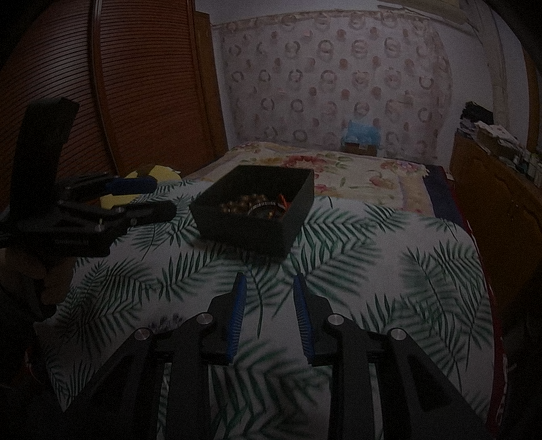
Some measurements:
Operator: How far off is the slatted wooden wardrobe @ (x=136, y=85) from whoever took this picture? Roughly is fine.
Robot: 694 mm.
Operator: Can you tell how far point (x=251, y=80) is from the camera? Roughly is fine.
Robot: 1791 mm.
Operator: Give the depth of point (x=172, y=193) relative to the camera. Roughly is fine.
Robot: 422 mm.
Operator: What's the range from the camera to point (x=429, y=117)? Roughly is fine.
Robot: 1290 mm.
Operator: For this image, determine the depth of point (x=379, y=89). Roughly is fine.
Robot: 1408 mm.
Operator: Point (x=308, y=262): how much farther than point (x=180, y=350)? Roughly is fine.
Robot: 174 mm.
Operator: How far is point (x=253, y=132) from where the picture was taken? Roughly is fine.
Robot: 2180 mm.
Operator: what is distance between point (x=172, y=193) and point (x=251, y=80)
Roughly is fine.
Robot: 2016 mm.
